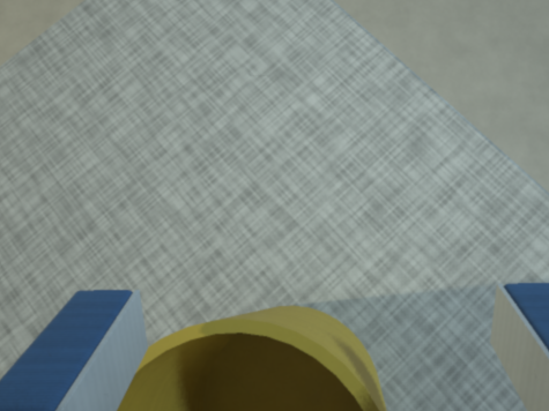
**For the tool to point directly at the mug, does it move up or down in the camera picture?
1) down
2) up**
1

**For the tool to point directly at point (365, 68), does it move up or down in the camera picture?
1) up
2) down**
1

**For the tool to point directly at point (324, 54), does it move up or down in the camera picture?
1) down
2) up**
2

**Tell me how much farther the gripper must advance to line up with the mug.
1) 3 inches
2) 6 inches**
1

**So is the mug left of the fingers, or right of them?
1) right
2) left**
2

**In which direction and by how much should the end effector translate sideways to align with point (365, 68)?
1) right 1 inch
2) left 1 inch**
1

